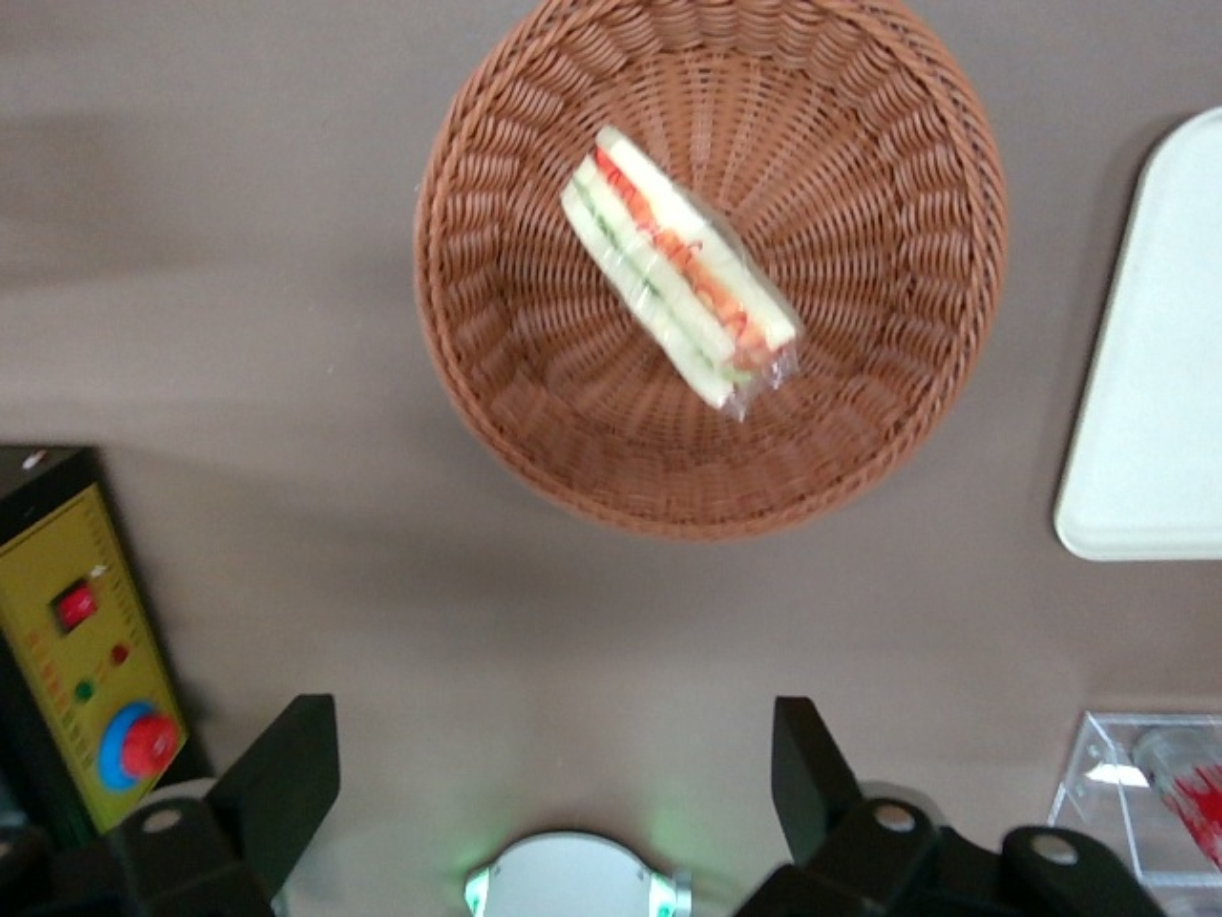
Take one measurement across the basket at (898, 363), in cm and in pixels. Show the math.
True size ≈ 28.9 cm
Opposite edges: (417, 269), (1003, 269)
Size in the image = 1003 - 417 = 586 px
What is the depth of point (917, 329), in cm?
39.8
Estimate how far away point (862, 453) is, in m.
0.42
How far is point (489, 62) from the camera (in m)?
0.33
